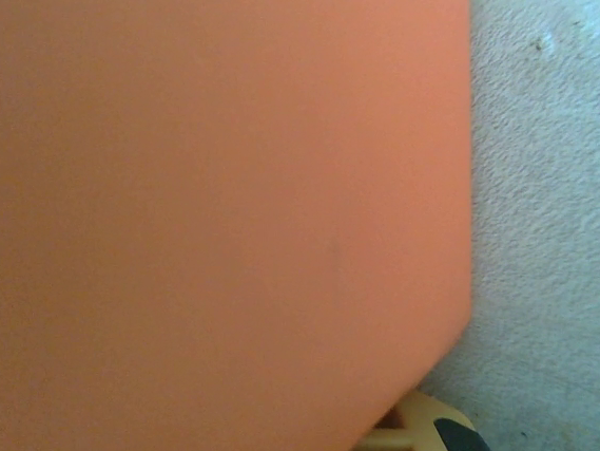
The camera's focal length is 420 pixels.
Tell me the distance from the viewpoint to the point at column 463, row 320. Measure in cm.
6.7 centimeters

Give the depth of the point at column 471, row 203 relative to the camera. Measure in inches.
2.6 inches

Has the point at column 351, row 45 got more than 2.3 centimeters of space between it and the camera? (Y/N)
Y

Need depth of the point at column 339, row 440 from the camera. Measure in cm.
5.1 centimeters

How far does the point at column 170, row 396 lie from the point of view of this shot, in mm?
36 millimeters

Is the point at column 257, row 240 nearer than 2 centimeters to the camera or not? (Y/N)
N

